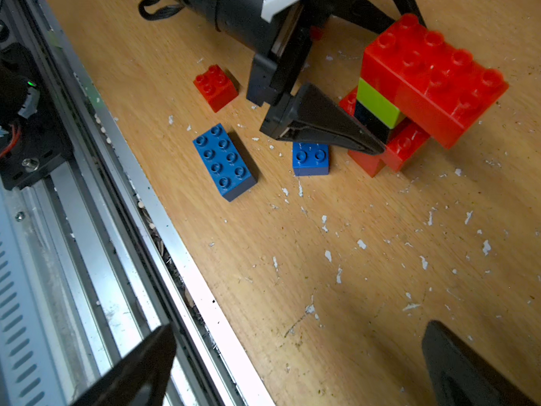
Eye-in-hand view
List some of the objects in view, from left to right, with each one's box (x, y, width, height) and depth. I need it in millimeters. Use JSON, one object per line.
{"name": "blue toy brick", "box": [193, 124, 64, 78], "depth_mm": 230}
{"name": "blue toy brick", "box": [292, 143, 37, 33], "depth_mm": 225}

